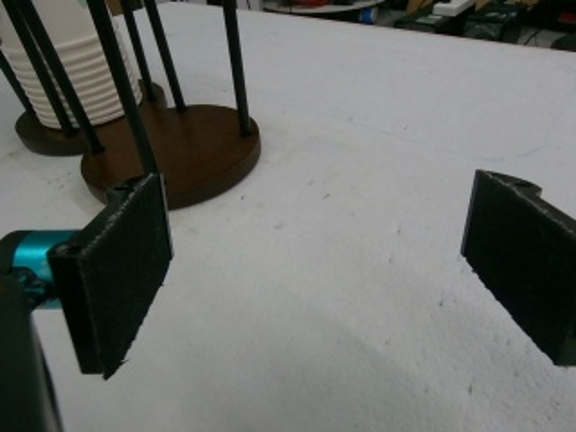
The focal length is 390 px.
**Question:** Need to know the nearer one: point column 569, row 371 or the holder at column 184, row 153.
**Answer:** Point column 569, row 371.

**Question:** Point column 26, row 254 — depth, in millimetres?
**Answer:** 73 mm.

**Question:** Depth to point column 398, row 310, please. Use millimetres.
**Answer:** 148 mm.

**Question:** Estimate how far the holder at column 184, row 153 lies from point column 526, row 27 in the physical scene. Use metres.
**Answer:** 1.906 m.

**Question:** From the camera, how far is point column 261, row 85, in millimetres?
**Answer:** 326 mm.

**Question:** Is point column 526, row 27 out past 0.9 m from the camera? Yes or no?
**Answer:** Yes.

